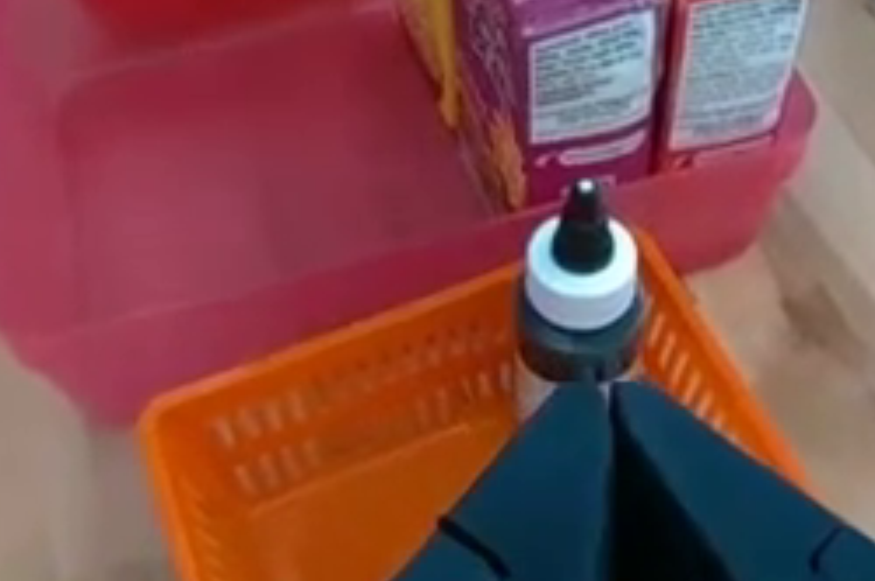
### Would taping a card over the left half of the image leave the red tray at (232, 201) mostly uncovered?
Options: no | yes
no

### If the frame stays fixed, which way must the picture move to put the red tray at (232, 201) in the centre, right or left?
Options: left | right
right

